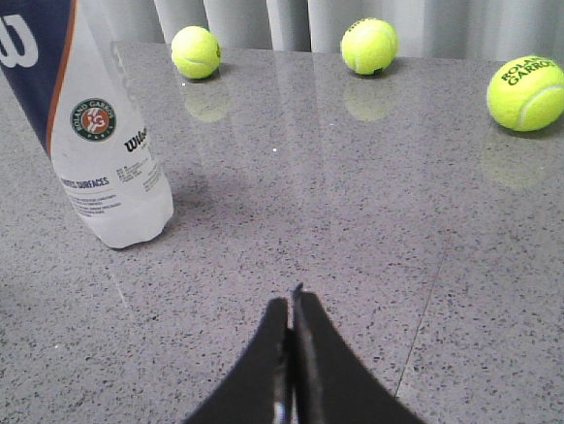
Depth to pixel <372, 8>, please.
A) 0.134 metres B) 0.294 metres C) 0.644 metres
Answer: C
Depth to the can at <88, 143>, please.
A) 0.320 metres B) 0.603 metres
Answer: A
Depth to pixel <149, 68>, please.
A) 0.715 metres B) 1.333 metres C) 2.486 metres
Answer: A
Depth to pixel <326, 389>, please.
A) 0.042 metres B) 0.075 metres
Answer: B
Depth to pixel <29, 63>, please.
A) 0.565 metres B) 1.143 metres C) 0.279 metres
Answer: C
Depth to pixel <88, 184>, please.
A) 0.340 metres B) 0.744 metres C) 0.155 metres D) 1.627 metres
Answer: A
